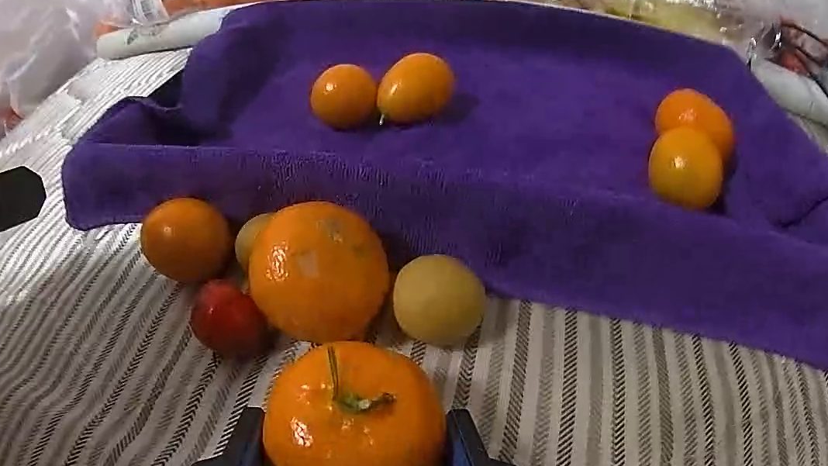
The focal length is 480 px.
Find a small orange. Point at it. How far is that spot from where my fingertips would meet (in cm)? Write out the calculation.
Where the fingertips would meet: at (361, 431), depth ≈ 12.9 cm
Small orange: at (185, 239), depth ≈ 15.9 cm
Ahead = object depth − fingertip depth = 15.9 − 12.9 = 3.0 cm
Right of the fingertips ≈ -6.1 cm
Down from the fingertips ≈ -5.8 cm
Straight-line distance = √(ahead² + right² + down²) = √(3.0² + (-6.1)² + (-5.8)²) = 8.9 cm
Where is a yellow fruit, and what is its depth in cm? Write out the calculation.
Position in the image: (439, 300)
Edge pixels: (392, 289), (485, 312)
Size in the image = √((485 − 392)² + (312 − 289)²) = 96 px
Real size ≈ 2.8 cm
Depth = focal length × real size ÷ size in the image = 480 × 2.8 ÷ 96 = 14.0 cm
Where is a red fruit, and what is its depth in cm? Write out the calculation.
Position in the image: (227, 316)
Edge pixels: (200, 288), (256, 357)
Size in the image = √((256 − 200)² + (357 − 288)²) = 89 px
Real size ≈ 2.7 cm
Depth = focal length × real size ÷ size in the image = 480 × 2.7 ÷ 89 = 14.6 cm
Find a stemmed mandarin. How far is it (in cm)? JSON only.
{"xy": [353, 432], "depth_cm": 9.2}
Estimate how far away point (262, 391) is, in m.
0.14
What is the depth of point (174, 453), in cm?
13.0
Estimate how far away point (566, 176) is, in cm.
18.1
